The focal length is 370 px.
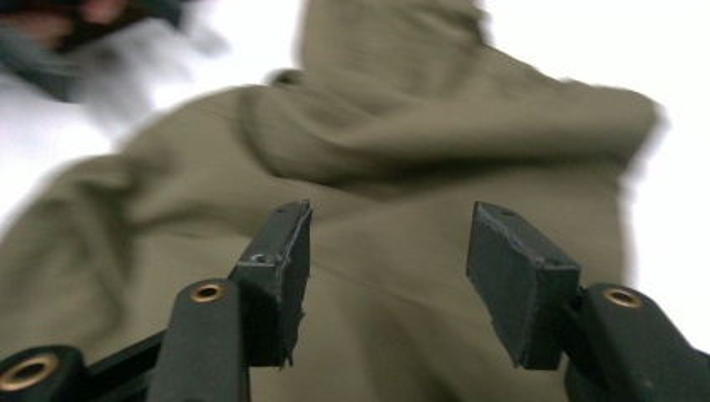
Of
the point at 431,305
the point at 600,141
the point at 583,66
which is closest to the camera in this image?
the point at 431,305

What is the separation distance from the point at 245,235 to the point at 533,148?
0.144 m

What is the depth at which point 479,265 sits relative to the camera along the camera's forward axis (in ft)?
0.297

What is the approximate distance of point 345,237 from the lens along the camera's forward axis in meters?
0.169

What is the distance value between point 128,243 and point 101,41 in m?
0.239

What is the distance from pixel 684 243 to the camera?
165 mm

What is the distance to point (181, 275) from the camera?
17.3 cm

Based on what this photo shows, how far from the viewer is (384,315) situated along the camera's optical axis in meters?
0.144

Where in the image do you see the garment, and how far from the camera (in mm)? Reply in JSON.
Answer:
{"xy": [402, 151], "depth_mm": 181}

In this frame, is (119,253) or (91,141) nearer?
(119,253)

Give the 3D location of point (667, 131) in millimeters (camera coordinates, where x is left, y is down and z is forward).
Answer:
(-173, -38, 200)

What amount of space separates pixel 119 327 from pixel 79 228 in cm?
5.6

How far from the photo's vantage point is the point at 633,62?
0.234m

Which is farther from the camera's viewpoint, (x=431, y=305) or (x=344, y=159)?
(x=344, y=159)

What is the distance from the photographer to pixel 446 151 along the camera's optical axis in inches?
7.03

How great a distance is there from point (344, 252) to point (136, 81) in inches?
9.17

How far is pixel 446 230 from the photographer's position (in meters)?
0.167

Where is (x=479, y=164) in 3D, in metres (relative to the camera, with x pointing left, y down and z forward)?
(-0.062, -0.018, 0.181)
